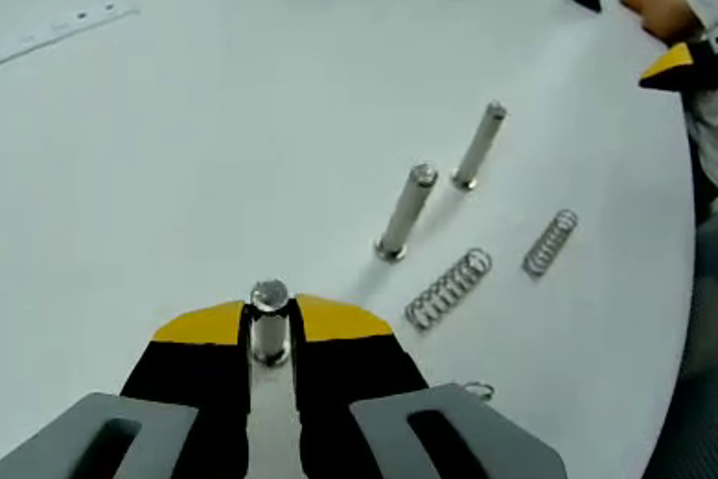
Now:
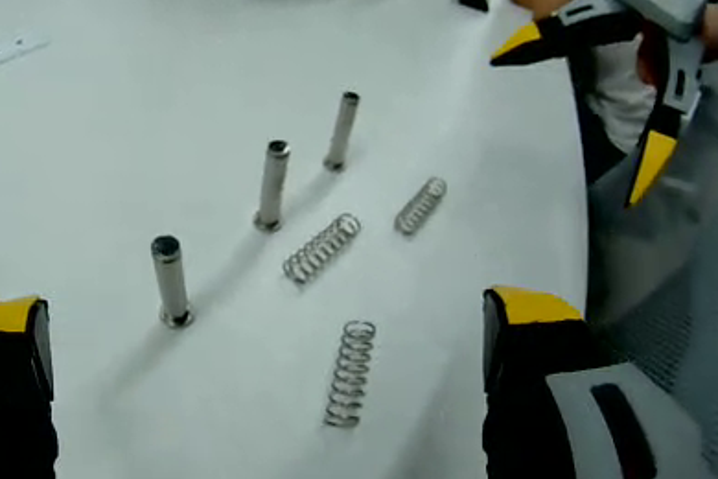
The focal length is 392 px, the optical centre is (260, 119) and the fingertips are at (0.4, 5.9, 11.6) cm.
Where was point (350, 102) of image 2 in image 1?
[494, 118]
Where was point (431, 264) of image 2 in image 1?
[561, 315]
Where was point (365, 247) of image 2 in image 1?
[492, 289]
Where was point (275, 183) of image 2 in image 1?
[410, 213]
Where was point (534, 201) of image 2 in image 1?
[656, 246]
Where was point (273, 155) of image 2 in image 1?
[414, 183]
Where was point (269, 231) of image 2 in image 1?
[391, 260]
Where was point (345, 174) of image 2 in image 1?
[471, 194]
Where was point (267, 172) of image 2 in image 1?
[403, 201]
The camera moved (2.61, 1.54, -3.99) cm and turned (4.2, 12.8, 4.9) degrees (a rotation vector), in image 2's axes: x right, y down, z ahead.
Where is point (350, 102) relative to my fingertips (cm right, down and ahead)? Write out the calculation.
Match in image 1: (494, 118)
Lens distortion: too large to triangulate
Depth by eye ≈ 24.7 cm
Right of the camera = (x − centre x) × depth / focal length = (350 − 260) × 24.7 / 392 = 5.7 cm
Down from the camera = (y − centre y) × depth / focal length = (102 − 119) × 24.7 / 392 = -1.1 cm
From the fingertips = (right, down, depth) − fingertips = (5.7, -1.1, 24.7) − (0.4, 5.9, 11.6) = (5.3, -7.0, 13.1) cm
Is that point where the fingertips would close? no
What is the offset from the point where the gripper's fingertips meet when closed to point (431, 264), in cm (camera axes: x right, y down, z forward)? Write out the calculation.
Match in image 1: (561, 315)
Lens distortion: too large to triangulate
Depth by eye ≈ 21.0 cm
Right of the camera ≈ 10.4 cm
Down from the camera ≈ 8.8 cm
From the fingertips = (right, down, depth) − fingertips = (10.4, 8.8, 21.0) − (0.4, 5.9, 11.6) = (10.0, 2.9, 9.4) cm
Is that point where the fingertips would close? no
